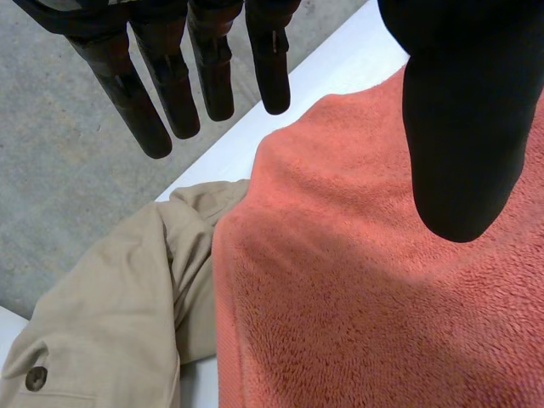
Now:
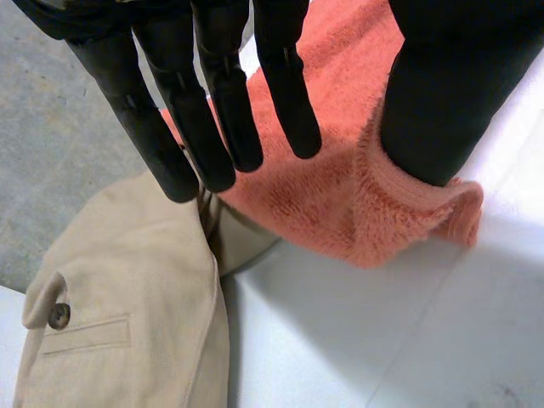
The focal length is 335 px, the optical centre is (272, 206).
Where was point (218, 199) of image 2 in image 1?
[194, 290]
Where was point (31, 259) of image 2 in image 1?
[15, 273]
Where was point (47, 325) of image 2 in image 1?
[23, 383]
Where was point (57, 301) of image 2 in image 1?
[37, 363]
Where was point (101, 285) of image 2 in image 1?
[78, 362]
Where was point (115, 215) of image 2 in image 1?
[103, 275]
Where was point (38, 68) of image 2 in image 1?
[61, 102]
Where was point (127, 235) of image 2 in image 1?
[109, 318]
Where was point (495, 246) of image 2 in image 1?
out of view
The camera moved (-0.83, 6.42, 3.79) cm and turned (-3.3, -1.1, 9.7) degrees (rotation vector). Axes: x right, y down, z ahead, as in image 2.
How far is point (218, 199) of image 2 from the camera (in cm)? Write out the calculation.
In image 1: (194, 290)
Lens distortion: small
With the camera's turn undone = (194, 290) rotated by (3.3, 1.1, -9.7) degrees = (215, 281)
Disparity in y = 281 − 199 = 82 px
Pixels from centre = 281 − 206 = 75 px
Depth = (focal length × move down − pixels from centre × move ahead) / disparity = (335 × 6.42 − 75 × 3.79) / 82 = (2150.7 − 284.25) / 82 = 1866.45 / 82 = 22.8 cm
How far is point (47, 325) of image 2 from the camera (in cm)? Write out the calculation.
In image 1: (23, 383)
Lens distortion: small
With the camera's turn undone = (23, 383) rotated by (3.3, 1.1, -9.7) degrees = (70, 394)
Disparity in y = 394 − 325 = 69 px
Pixels from centre = 394 − 206 = 188 px
Depth = (focal length × move down − pixels from centre × move ahead) / disparity = (335 × 6.42 − 188 × 3.79) / 69 = (2150.7 − 712.52) / 69 = 1438.18 / 69 = 20.8 cm
